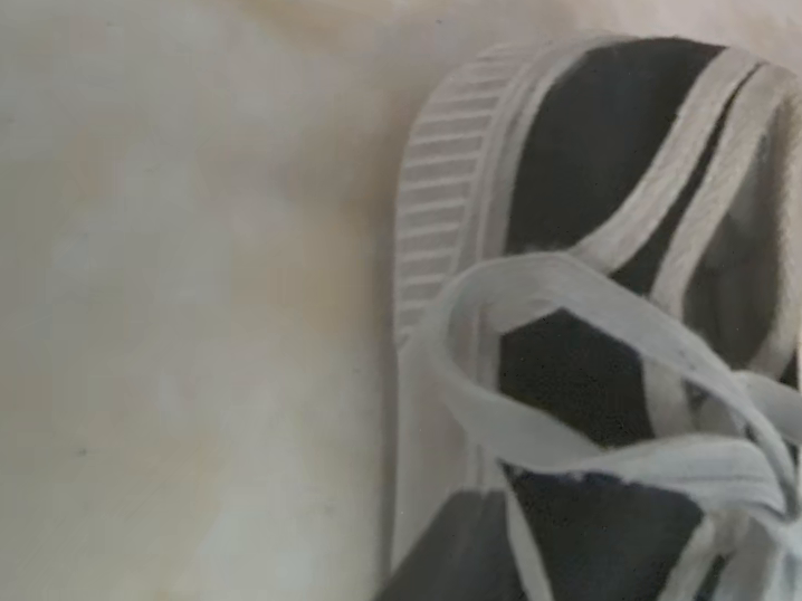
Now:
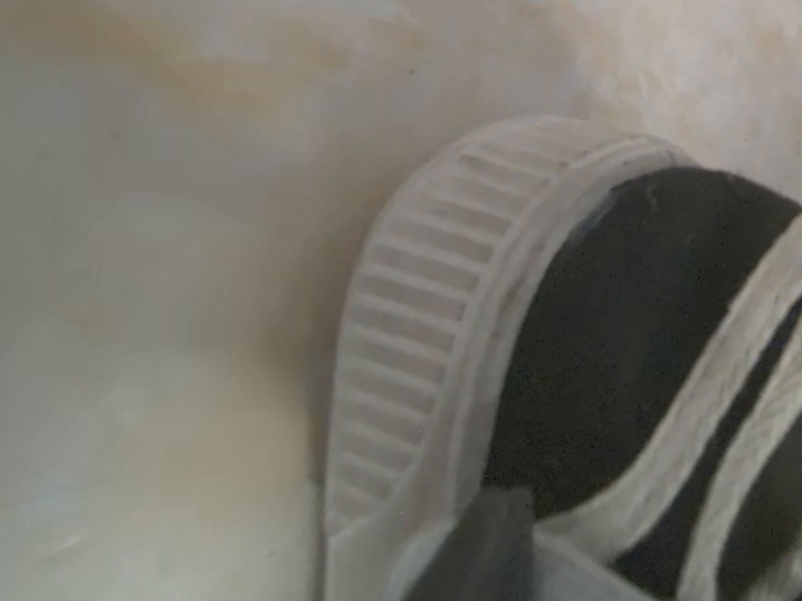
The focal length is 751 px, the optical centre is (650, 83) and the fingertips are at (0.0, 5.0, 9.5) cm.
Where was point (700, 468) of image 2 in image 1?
[665, 223]
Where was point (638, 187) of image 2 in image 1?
[606, 48]
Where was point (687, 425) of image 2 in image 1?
[653, 195]
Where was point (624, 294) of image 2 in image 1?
[594, 107]
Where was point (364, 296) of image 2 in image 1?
[412, 160]
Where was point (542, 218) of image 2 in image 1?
[533, 72]
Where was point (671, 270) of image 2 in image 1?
[634, 95]
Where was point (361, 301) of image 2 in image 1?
[410, 164]
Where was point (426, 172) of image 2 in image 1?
[452, 75]
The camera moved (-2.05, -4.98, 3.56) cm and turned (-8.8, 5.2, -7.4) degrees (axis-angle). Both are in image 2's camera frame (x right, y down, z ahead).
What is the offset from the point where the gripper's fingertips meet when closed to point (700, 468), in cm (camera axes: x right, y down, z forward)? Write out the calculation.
Same point in image 1: (665, 223)
Lens distortion: small
Without the rotation = (665, 223) rotated by (8.8, -5.2, 7.4) degrees = (587, 103)
Shift in y = 103 - 468 = -365 px
Pixels from centre = 103 - 83 = 20 px
Depth = (focal length × move down - pixels from centre × move ahead) / shift = (751 × (-4.98) - 20 × 3.56) / (-365) = (-3739.98 - 71.2) / (-365) = -3811.18 / (-365) = 10.4 cm
Right of the camera ≈ 0.7 cm
Down from the camera ≈ 5.0 cm
Offset = (right, down, depth) - fingertips = (0.7, 5.0, 10.4) - (0.0, 5.0, 9.5) = (0.7, 0.0, 0.9) cm
Is that point where the fingertips would close? maybe
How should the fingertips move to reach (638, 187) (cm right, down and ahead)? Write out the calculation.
Same point in image 1: (606, 48)
Lens distortion: small
Without the rotation = (606, 48) rotated by (8.8, -5.2, 7.4) degrees = (548, -80)
Shift in y = -80 - 187 = -267 px
Pixels from centre = -80 - 83 = -163 px
Depth = (focal length × move down - pixels from centre × move ahead) / shift = (751 × (-4.98) - (-163) × 3.56) / (-267) = (-3739.98 - (-580.28)) / (-267) = -3159.7 / (-267) = 11.8 cm
Right of the camera = (x - centre x) × depth / focal length = (638 - 650) × 11.8 / 751 = -0.2 cm
Down from the camera = (y - centre y) × depth / focal length = (187 - 83) × 11.8 / 751 = 1.6 cm
Offset = (right, down, depth) - fingertips = (-0.2, 1.6, 11.8) - (0.0, 5.0, 9.5) = (-0.2, -3.4, 2.3) cm
Is that point where the fingertips would close? no
